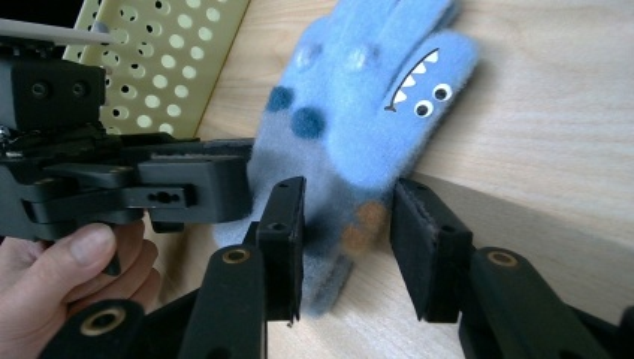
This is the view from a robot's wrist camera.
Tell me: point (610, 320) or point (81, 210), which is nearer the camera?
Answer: It looks like point (610, 320) is nearer.
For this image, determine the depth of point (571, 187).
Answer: It's 81 millimeters away.
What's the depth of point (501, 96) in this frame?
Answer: Maybe 99 millimeters.
